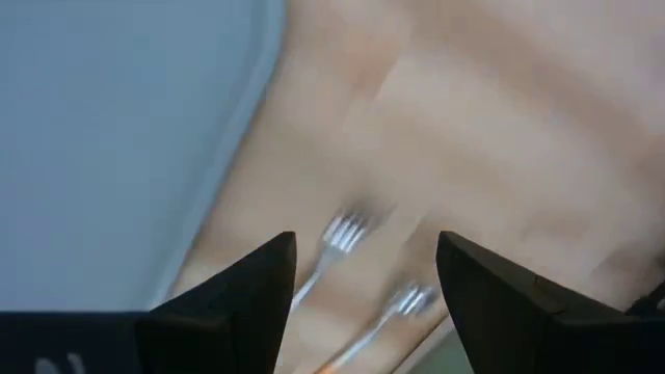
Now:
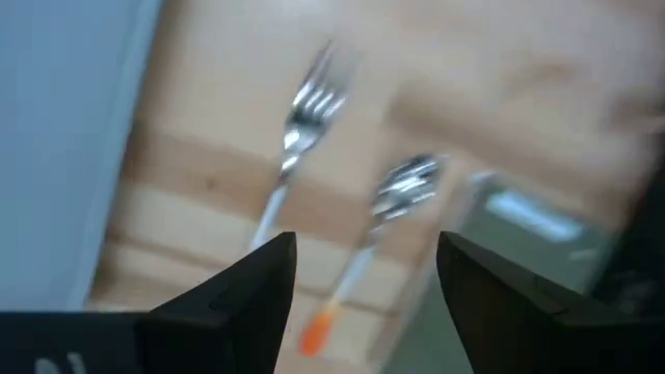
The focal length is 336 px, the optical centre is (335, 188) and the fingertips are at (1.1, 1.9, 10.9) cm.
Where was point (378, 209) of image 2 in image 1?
[386, 309]
